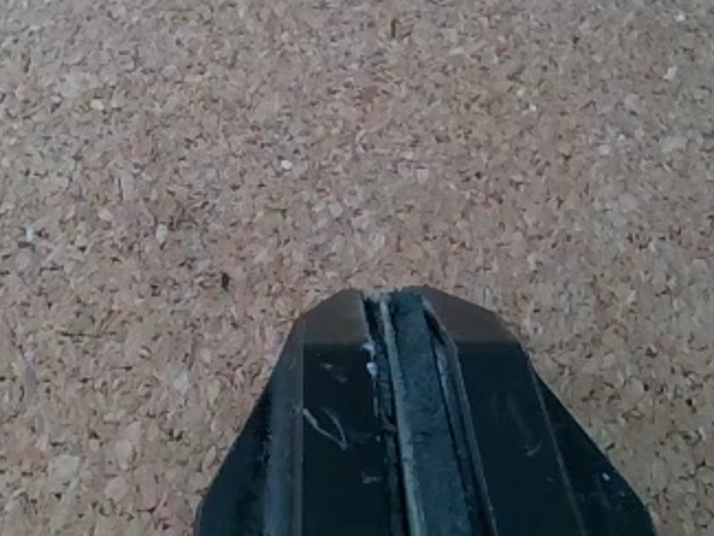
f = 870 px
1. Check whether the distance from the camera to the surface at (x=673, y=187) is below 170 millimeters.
yes
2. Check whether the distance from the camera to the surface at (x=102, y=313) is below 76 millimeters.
no
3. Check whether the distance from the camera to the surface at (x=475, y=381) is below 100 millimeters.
yes
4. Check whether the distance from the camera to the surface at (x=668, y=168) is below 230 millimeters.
yes
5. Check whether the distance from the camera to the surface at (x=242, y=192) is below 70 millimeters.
no
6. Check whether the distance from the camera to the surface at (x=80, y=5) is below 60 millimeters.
no
